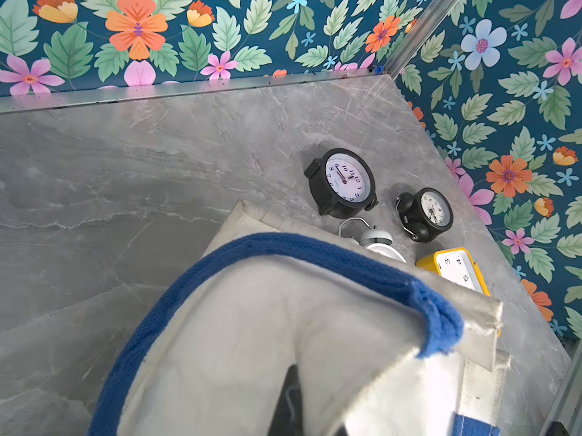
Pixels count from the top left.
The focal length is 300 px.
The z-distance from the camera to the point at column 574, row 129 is 20 inches.
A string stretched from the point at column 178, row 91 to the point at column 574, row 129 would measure 27 inches.
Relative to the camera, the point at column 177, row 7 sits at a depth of 15 inches.
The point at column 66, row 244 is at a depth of 13 inches.
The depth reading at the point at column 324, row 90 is 24 inches.
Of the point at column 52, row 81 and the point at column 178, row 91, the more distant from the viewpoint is the point at column 178, row 91.
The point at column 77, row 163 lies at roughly 15 inches from the camera.
